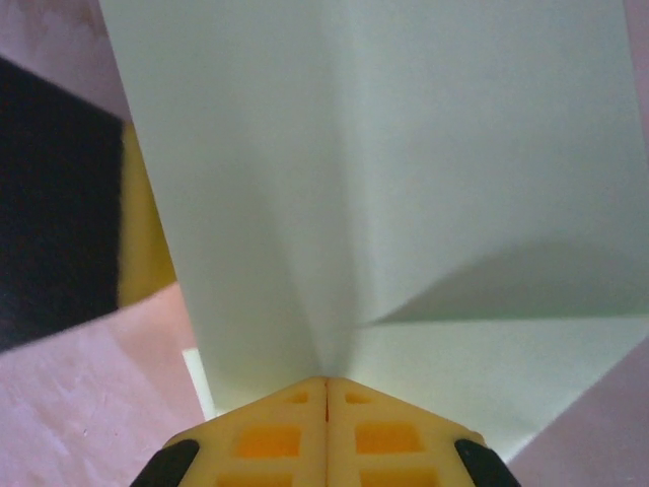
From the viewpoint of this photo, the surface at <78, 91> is 13.8 centimetres away.
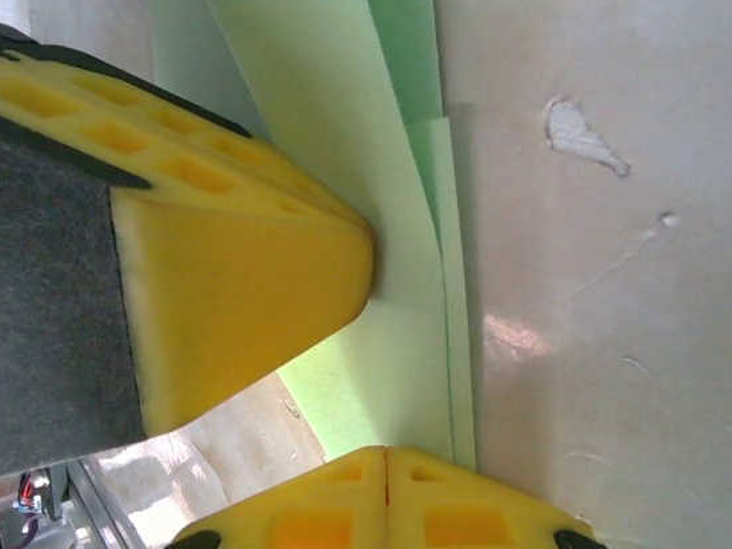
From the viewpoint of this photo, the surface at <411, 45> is 7.8 centimetres away.
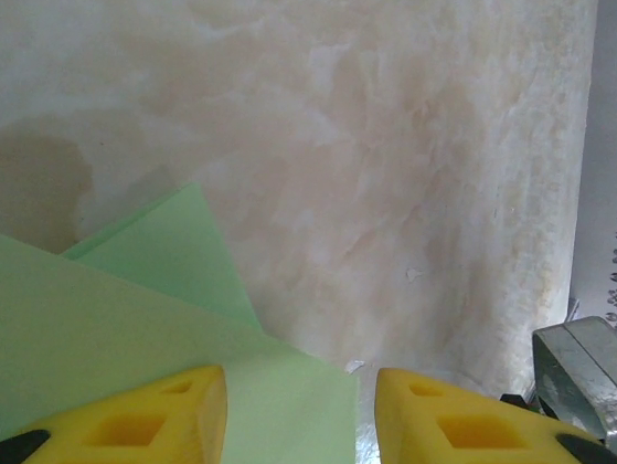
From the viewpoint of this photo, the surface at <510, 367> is 36.5 centimetres away.
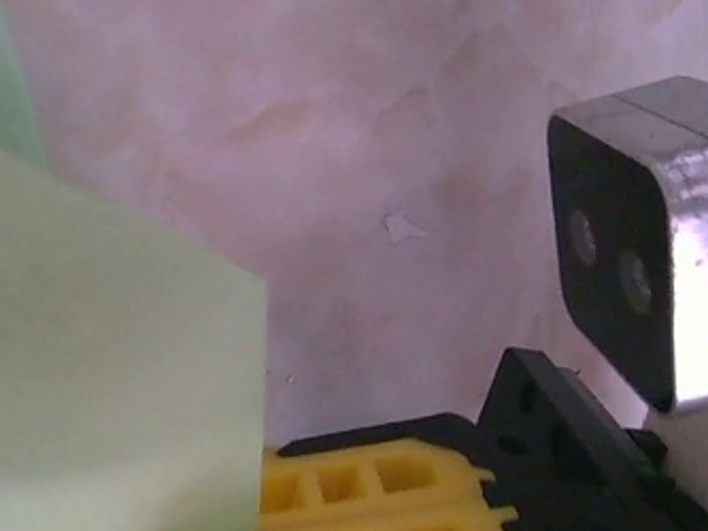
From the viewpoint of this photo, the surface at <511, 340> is 24.4 centimetres away.
